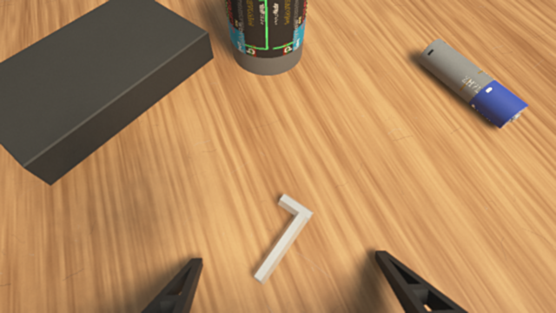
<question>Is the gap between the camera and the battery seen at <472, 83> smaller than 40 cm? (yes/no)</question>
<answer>Yes</answer>
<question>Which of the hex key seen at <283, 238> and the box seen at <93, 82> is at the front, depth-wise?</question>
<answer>hex key</answer>
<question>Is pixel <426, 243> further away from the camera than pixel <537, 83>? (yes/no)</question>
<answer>No</answer>
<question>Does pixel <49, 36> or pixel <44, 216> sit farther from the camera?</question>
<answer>pixel <49, 36></answer>
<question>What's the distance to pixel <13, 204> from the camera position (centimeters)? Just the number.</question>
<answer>15.9</answer>
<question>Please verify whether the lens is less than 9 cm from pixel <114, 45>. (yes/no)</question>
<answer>No</answer>
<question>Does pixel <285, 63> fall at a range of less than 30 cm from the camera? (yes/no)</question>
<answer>Yes</answer>
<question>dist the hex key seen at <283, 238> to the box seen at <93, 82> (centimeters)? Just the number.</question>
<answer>13.3</answer>
